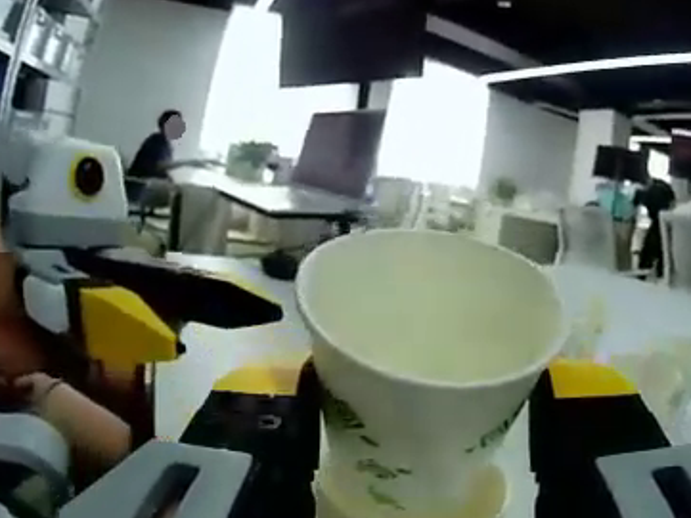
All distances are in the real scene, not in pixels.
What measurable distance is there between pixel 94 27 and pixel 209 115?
2.15m

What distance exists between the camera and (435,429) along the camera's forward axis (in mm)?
88

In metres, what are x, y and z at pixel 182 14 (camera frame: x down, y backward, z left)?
(-2.928, -4.181, 2.226)

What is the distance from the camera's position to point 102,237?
225mm

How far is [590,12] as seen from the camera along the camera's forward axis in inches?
108.93

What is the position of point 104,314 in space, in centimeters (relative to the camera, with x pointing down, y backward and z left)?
(2.5, -13.2, 9.1)

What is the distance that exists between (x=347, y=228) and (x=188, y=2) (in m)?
4.76

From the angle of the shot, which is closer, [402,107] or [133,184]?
[133,184]

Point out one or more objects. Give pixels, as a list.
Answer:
- held cup (425, 364)

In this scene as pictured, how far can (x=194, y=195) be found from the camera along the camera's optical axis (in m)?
2.88

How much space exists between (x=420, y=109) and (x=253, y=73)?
2.32 metres

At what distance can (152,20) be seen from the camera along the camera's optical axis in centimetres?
401.8

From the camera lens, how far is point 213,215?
263.8 cm

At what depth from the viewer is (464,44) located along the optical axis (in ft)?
14.40

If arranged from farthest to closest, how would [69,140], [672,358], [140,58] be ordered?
[140,58]
[672,358]
[69,140]

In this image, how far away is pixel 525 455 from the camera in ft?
0.94

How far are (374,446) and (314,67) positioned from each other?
1.17 metres

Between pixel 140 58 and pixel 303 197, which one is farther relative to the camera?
pixel 140 58
